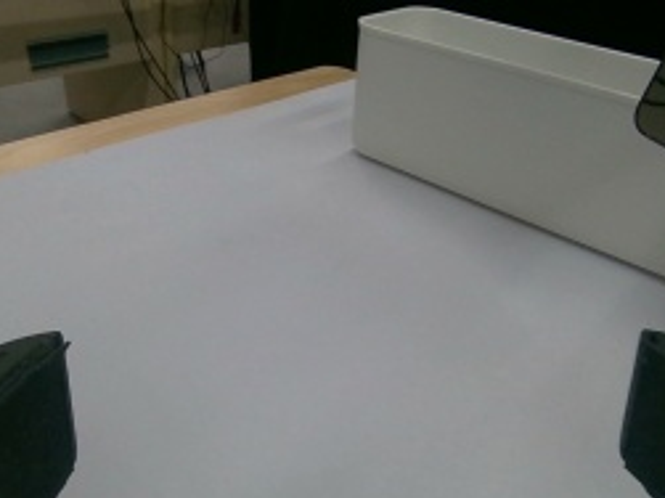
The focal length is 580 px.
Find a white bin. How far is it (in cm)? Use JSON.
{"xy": [494, 101], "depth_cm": 35.2}
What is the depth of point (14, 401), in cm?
7.5
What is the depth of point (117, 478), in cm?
21.2
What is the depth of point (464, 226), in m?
0.373
